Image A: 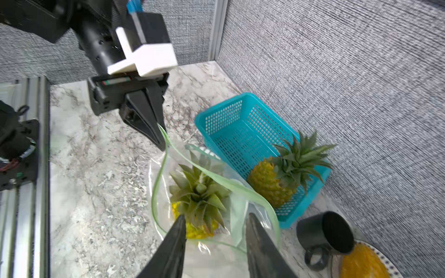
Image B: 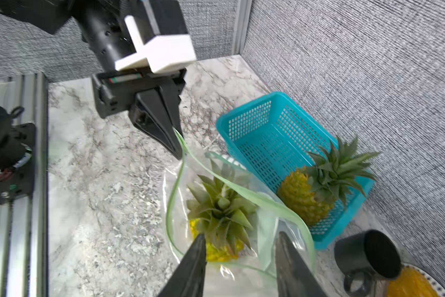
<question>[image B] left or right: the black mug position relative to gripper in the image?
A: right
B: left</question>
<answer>A</answer>
